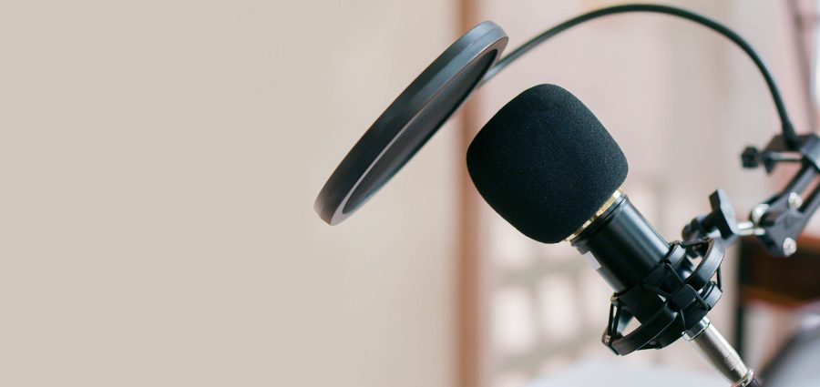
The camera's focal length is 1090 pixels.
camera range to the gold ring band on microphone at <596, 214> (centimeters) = 63.4
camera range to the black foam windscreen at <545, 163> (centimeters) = 61.3
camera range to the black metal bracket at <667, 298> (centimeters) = 62.5
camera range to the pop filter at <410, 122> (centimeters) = 54.5
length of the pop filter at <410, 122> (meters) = 0.130
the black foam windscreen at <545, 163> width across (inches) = 3.0
